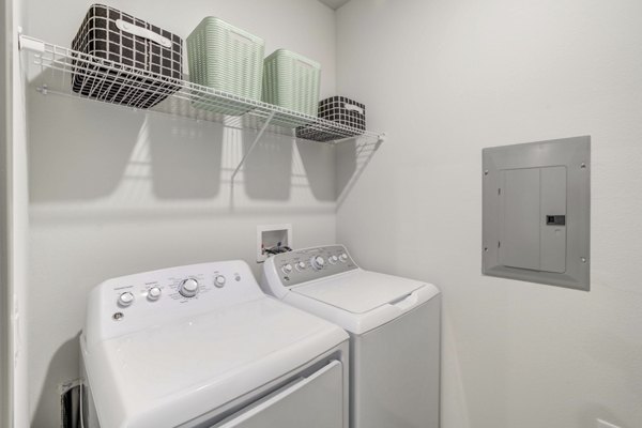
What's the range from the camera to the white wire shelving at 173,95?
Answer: 52.8 inches
